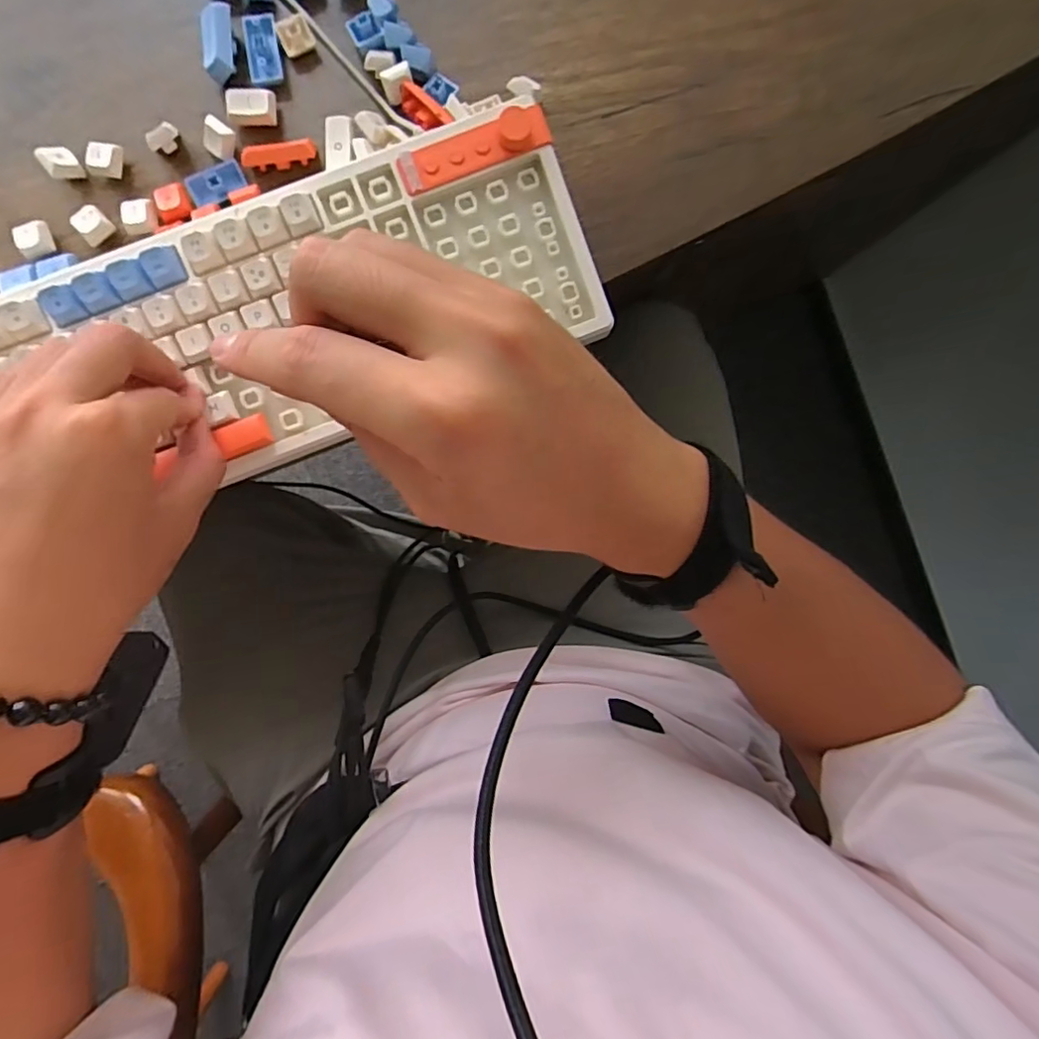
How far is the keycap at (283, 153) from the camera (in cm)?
33.3
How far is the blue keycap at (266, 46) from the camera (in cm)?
33.3
